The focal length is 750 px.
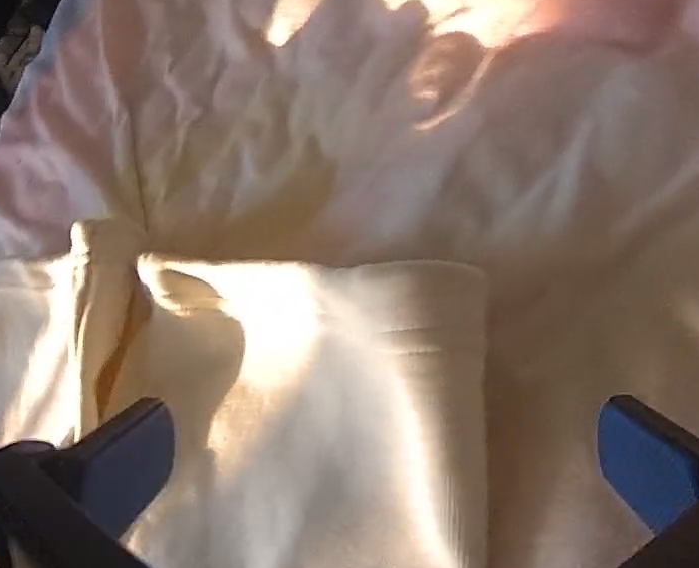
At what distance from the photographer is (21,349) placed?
0.47m

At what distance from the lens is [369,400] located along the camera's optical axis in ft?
0.77

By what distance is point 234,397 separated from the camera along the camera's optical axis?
11.87 inches

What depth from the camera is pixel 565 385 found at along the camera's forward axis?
0.657 feet

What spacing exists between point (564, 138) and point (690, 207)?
0.183 ft

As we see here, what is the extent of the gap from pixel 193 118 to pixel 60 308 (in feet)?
0.47

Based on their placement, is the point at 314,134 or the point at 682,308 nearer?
the point at 682,308

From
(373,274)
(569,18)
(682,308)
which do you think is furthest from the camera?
(569,18)

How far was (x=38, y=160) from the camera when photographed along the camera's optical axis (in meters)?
0.56

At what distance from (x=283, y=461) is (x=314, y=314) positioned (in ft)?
0.18

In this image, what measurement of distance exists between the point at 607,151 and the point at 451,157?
6.3cm

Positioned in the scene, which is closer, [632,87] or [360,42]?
[632,87]

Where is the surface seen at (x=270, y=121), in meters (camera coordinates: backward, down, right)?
(-0.390, -0.086, -0.042)

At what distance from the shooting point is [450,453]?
198 mm

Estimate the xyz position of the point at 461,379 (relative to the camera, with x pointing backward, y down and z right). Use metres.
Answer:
(-0.200, 0.026, 0.030)

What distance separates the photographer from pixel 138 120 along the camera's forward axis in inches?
19.04

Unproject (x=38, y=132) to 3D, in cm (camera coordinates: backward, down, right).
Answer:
(-58.7, -12.5, -26.5)

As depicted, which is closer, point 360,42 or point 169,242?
point 360,42

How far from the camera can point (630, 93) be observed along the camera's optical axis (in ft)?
0.72

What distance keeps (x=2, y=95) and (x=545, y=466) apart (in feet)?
4.23

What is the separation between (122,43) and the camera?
21.21 inches

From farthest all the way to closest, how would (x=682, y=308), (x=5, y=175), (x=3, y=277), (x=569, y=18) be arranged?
(x=5, y=175)
(x=3, y=277)
(x=569, y=18)
(x=682, y=308)

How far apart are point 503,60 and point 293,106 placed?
0.466ft
